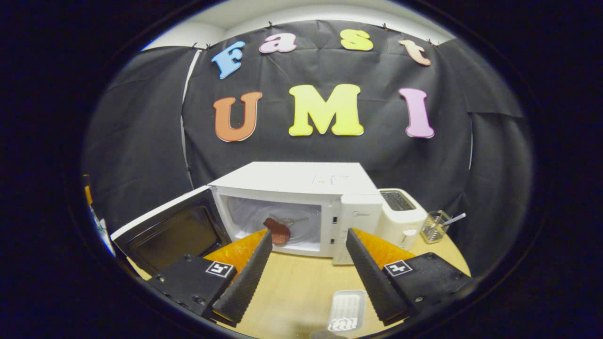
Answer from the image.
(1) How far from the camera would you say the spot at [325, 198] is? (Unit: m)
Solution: 0.280 m.
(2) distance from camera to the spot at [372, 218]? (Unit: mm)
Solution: 252 mm.
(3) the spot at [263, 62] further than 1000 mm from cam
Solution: No.
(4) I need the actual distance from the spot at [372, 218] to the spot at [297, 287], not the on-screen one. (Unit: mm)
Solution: 261 mm.
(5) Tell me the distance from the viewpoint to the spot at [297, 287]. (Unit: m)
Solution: 0.263 m.
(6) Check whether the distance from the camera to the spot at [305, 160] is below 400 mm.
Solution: No.
